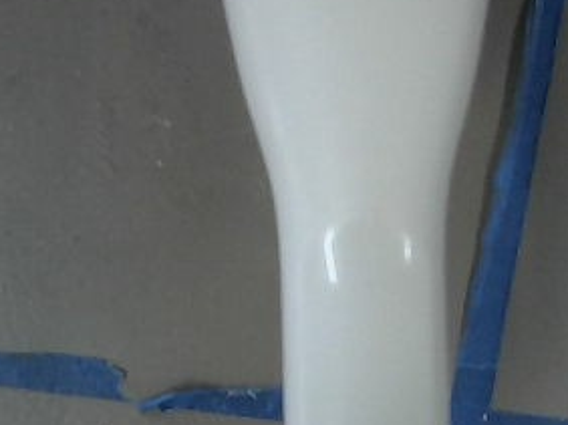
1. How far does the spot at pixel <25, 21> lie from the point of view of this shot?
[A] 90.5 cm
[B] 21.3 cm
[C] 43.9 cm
[B] 21.3 cm
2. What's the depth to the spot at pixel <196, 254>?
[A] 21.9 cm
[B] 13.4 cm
[A] 21.9 cm
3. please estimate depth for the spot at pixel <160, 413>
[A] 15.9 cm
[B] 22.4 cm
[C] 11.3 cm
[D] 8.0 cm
[B] 22.4 cm
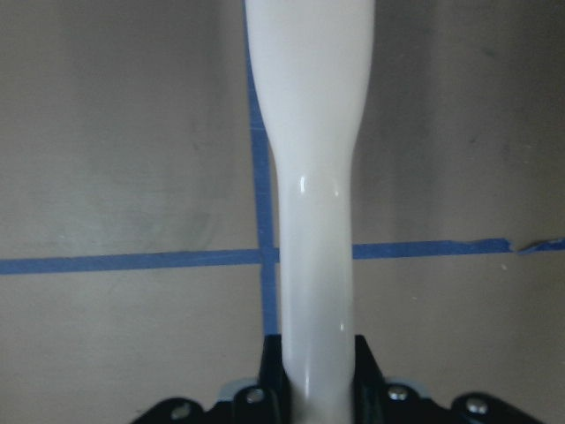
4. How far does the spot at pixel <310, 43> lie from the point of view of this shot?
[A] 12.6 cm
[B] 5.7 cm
[A] 12.6 cm
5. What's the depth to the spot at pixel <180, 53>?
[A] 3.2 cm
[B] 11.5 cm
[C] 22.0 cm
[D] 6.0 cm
[C] 22.0 cm
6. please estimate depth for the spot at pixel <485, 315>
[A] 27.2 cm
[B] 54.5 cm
[A] 27.2 cm
